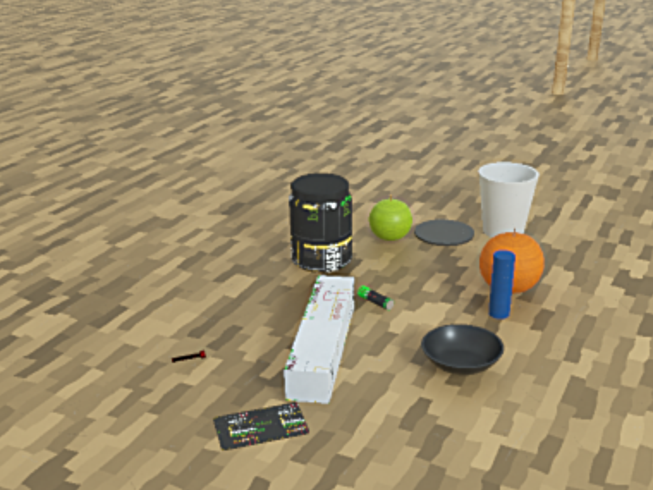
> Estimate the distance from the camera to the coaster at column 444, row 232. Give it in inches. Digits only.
47.1
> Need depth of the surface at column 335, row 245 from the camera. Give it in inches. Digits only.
42.4
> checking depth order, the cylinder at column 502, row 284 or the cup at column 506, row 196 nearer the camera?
cylinder
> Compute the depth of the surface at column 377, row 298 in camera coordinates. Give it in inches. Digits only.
39.6
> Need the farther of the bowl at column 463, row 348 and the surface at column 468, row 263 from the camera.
surface at column 468, row 263
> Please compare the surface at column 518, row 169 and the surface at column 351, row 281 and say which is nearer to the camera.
surface at column 351, row 281
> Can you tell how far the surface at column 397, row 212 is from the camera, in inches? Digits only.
45.4
